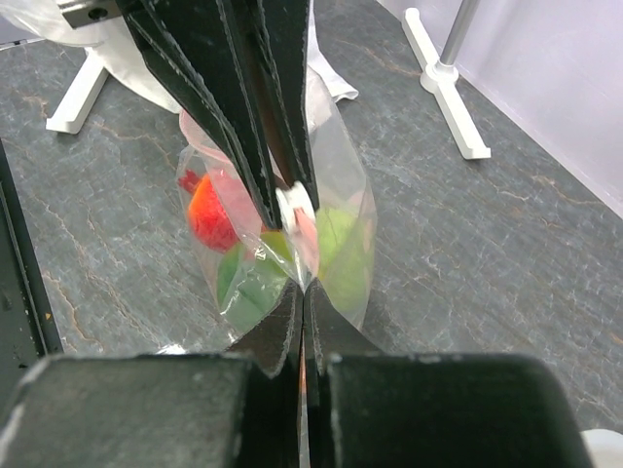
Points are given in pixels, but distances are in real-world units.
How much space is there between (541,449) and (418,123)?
2.033ft

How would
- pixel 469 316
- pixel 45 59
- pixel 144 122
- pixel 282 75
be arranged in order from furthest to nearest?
pixel 45 59 > pixel 144 122 > pixel 469 316 > pixel 282 75

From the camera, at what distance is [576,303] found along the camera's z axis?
1.518 feet

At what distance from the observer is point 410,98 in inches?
24.67

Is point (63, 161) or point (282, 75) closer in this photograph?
point (282, 75)

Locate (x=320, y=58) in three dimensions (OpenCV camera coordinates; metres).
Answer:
(0.018, -0.285, 0.614)

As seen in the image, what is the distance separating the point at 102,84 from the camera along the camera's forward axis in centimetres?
56.7

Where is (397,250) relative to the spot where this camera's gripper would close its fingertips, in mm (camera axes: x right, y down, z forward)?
(112, -2, 327)

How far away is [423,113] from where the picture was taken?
2.006 feet

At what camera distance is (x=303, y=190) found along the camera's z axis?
4.87 inches

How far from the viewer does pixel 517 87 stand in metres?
0.612

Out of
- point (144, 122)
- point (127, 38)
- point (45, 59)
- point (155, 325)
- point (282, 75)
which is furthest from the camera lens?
point (45, 59)

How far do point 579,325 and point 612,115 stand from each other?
29.4 centimetres

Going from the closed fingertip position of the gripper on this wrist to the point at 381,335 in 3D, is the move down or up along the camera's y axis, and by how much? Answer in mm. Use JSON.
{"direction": "down", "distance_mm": 90}

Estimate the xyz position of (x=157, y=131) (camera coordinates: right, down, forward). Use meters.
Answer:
(-0.216, -0.147, 0.537)

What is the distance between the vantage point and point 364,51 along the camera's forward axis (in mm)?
682

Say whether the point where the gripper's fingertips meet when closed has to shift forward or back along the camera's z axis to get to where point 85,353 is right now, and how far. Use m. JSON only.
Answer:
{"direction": "forward", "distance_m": 0.230}

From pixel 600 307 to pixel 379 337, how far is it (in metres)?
0.287

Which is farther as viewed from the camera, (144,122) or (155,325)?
(144,122)

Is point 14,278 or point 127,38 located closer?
point 14,278

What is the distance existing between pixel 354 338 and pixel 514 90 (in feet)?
2.206

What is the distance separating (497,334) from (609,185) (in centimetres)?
31.7

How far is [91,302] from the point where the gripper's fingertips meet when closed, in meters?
0.349

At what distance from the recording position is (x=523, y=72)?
59.4 centimetres

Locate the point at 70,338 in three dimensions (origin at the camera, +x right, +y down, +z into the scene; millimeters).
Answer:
(-244, 106, 384)

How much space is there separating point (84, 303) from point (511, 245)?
0.519m

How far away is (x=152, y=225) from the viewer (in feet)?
1.507
